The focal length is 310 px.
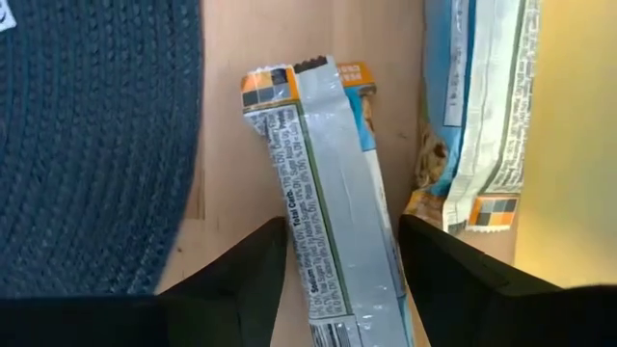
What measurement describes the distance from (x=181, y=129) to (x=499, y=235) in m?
0.112

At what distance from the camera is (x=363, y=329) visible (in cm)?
9.1

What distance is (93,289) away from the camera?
0.329 feet

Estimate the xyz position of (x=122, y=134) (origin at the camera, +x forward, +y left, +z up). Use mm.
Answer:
(98, 60, 12)

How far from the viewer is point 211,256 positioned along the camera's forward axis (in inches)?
4.02

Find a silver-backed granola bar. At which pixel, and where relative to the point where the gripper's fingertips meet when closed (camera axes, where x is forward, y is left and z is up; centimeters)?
(328, 193), offset (-2.1, 0.6, 1.3)

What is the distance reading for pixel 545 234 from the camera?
106mm

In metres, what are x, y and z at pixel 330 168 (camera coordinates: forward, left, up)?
(0.088, -0.005, 0.002)

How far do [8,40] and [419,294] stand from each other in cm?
14.5

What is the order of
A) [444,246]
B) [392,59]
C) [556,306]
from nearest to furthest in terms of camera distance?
[556,306] → [444,246] → [392,59]

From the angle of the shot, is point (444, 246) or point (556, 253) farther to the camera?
point (556, 253)

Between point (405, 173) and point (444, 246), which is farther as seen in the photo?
point (405, 173)

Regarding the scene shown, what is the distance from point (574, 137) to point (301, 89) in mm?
92

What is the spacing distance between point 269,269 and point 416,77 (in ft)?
0.249

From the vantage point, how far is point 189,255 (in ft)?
0.333

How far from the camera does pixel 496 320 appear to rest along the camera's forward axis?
0.057 meters

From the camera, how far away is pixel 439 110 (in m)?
0.092

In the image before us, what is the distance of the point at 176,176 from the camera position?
0.100m
